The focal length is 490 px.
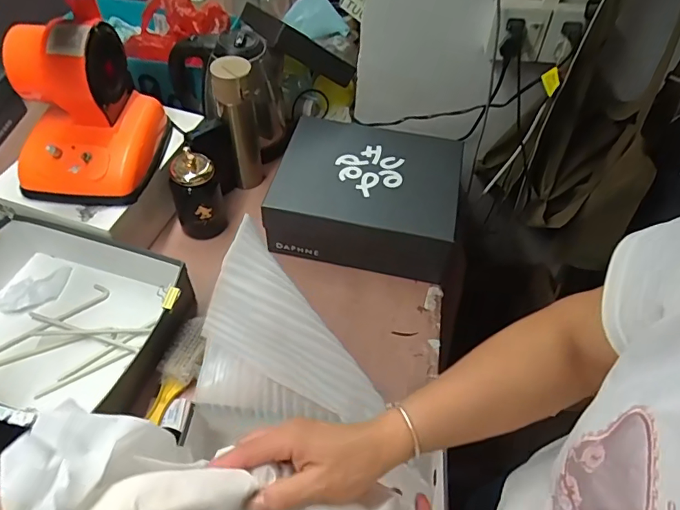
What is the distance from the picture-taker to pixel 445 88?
3.073ft

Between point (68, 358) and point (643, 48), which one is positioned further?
point (643, 48)

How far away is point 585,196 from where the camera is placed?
2.970 ft

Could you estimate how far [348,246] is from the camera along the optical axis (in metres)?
0.786

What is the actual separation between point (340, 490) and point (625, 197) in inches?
29.81

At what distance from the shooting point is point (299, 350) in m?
0.527

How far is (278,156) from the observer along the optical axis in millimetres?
957

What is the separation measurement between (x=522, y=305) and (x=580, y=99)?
60.2cm

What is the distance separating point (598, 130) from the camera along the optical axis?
0.931m

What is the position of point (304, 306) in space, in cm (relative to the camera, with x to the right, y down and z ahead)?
(-3.8, 5.6, 53.1)

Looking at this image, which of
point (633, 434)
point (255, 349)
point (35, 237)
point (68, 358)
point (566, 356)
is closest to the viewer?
point (633, 434)

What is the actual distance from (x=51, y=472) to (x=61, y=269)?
56.3 centimetres

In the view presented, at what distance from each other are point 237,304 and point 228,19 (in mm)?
741

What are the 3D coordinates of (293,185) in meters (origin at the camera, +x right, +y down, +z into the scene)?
(-0.072, -0.107, 0.760)

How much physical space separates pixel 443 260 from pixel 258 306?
38.6 centimetres

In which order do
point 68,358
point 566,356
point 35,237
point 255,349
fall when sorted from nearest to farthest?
point 566,356
point 255,349
point 68,358
point 35,237

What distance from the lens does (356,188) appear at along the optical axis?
0.786 m

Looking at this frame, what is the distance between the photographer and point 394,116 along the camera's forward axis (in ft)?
3.346

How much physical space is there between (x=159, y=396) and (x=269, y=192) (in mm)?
330

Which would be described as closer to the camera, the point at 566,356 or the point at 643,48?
the point at 566,356

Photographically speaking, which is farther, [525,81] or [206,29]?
[206,29]

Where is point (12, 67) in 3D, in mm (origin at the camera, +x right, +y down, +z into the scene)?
(-456, -261, 684)

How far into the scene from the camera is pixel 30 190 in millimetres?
726
